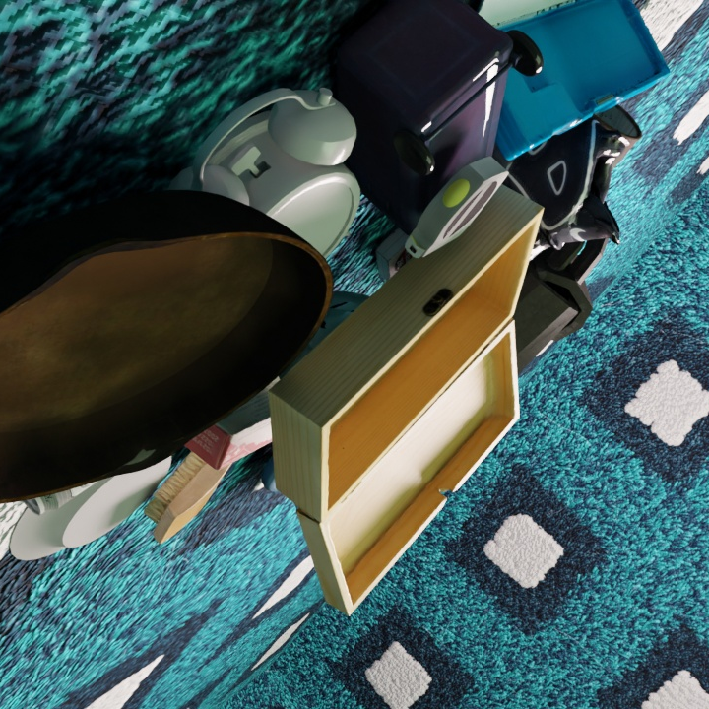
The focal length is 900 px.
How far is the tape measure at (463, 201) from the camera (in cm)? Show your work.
Opposite edges: (496, 160), (411, 256)
Real size across the line of sight ~ 8.0 cm
Size in pixels = sqrt((496 - 411)**2 + (256 - 160)**2) = 128 px
Depth = focal length * real size / size in pixels = 900 * 8.0 / 128 = 56.2 cm
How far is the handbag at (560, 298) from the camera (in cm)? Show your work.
Opposite edges: (605, 239), (520, 373)
Real size across the line of sight ~ 16.8 cm
Size in pixels = sqrt((605 - 520)**2 + (373 - 239)**2) = 159 px
Depth = focal length * real size / size in pixels = 900 * 16.8 / 159 = 95.1 cm
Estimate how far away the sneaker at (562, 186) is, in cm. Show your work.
Opposite edges: (614, 106), (614, 243)
Real size across the line of sight ~ 12.0 cm
Size in pixels = 243 - 106 = 137 px
Depth = focal length * real size / size in pixels = 900 * 12.0 / 137 = 78.8 cm
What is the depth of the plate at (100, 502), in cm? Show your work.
Opposite edges: (11, 553), (170, 457)
Real size across the line of sight ~ 15.2 cm
Size in pixels = sqrt((170 - 11)**2 + (553 - 457)**2) = 186 px
Depth = focal length * real size / size in pixels = 900 * 15.2 / 186 = 73.5 cm
